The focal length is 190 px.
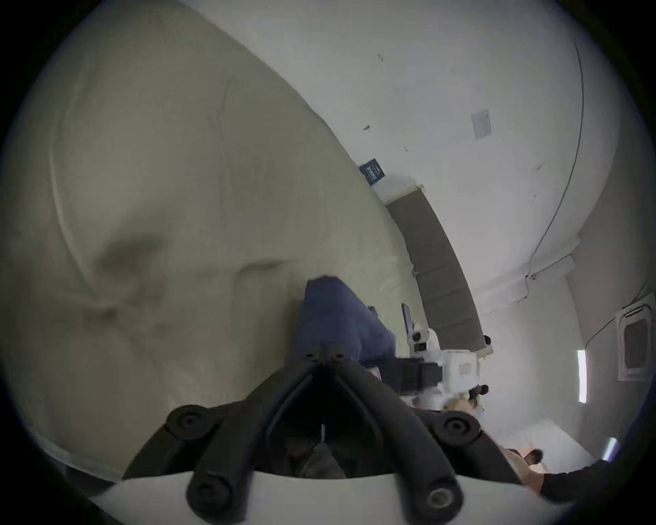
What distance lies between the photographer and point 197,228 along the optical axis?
132 millimetres

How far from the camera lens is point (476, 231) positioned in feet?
6.183

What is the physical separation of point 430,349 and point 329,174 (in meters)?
0.459

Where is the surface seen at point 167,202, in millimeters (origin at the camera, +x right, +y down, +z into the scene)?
(-125, -47, 112)

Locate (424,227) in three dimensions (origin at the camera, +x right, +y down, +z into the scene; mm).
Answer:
(603, -226, 1113)

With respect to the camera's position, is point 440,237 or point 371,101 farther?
point 440,237

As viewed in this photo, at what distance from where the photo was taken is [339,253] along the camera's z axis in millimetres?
353

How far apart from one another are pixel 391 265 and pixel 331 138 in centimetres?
62.8

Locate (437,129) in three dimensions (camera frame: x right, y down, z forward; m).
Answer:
(0.694, -0.853, 0.912)

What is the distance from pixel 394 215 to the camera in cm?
126.4

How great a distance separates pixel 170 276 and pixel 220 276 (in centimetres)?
4.2

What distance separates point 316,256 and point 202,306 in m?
0.182

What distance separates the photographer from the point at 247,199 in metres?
0.193

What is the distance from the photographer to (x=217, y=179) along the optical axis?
16.3cm

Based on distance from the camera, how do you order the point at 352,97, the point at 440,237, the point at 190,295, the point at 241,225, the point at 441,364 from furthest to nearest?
the point at 440,237
the point at 352,97
the point at 441,364
the point at 241,225
the point at 190,295

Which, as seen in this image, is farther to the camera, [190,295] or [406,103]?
[406,103]

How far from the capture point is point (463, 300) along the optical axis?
825 millimetres

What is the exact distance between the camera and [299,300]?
0.211 metres

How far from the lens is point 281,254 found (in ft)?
0.696

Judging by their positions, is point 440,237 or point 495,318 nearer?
point 440,237

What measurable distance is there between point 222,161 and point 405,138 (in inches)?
47.54

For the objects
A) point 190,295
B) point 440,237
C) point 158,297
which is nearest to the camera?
point 158,297

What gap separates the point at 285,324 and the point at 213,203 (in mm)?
134
